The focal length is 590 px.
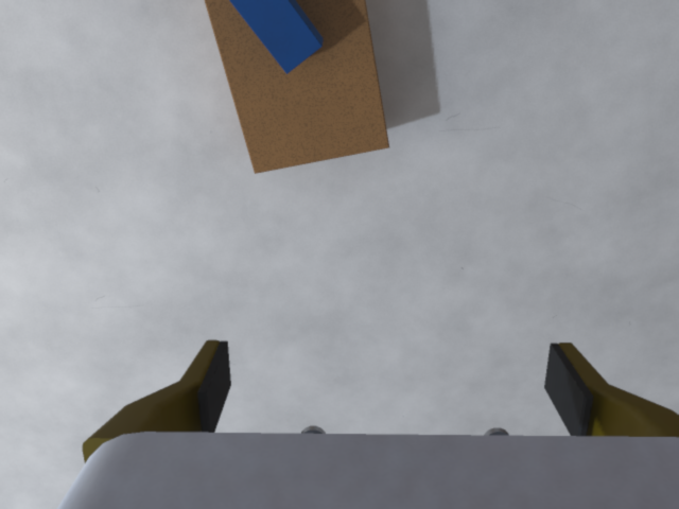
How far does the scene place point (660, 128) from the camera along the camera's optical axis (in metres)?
0.388

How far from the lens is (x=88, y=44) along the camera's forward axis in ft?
1.175

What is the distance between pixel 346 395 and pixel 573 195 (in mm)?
244

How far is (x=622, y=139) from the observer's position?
391 mm

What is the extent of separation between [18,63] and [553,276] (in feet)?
1.291

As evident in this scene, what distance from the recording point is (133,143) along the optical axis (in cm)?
39.0

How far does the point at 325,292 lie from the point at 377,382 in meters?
0.101

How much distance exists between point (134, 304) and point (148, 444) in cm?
37.5

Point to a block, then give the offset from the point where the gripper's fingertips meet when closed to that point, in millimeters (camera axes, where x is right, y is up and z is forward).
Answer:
(281,30), offset (-43, 145, 136)

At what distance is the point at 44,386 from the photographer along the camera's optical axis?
1.621 feet

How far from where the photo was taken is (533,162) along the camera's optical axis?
399 millimetres

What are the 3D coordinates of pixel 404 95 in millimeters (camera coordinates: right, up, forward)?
(42, 102, 375)

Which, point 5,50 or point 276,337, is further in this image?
point 276,337

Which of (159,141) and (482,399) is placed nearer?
(159,141)

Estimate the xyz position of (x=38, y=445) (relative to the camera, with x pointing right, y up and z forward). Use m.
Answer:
(-0.271, -0.173, 0.529)

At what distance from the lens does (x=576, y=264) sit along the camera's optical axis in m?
0.439

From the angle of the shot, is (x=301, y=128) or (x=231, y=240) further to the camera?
(x=231, y=240)

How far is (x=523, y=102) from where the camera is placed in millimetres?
378
